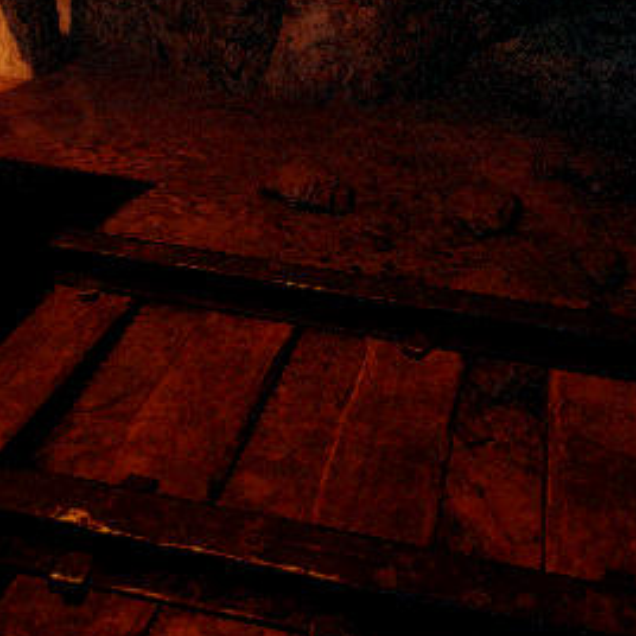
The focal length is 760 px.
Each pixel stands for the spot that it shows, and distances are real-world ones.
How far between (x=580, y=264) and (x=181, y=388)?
4.54 feet

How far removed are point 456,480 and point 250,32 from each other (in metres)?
2.23

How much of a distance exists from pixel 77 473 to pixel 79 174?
1.17m

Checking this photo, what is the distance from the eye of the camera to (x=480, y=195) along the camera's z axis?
8.12ft

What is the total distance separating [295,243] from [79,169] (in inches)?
32.3

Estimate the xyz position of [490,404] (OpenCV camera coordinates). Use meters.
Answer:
(0.42, 0.19, 1.85)

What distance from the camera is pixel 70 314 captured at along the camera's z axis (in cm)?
191

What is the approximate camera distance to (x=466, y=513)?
1551 millimetres

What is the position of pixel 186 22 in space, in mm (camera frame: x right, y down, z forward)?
(-623, -1412, 3511)

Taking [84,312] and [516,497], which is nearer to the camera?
[516,497]

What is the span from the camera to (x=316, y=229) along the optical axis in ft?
7.84

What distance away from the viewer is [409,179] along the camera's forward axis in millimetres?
2737

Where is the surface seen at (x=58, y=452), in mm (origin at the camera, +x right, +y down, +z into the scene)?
(-524, 254, 1734)

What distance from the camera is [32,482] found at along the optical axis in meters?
1.40

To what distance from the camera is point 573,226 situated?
265 cm

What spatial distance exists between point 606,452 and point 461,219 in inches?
43.7

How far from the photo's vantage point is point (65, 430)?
1775mm

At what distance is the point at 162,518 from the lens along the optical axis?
4.37 ft

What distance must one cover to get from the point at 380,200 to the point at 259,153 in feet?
1.84
